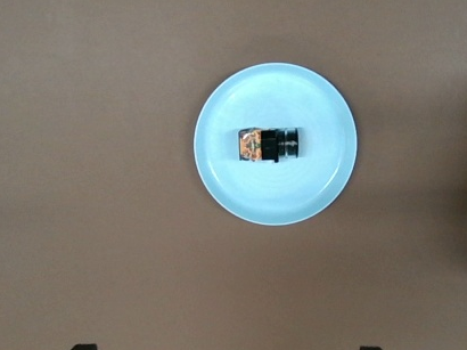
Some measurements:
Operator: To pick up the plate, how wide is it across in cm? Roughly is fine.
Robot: Approximately 19 cm
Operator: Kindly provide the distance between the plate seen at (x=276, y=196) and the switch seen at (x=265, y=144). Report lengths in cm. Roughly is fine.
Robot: Approximately 7 cm
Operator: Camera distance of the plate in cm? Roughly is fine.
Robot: Approximately 53 cm
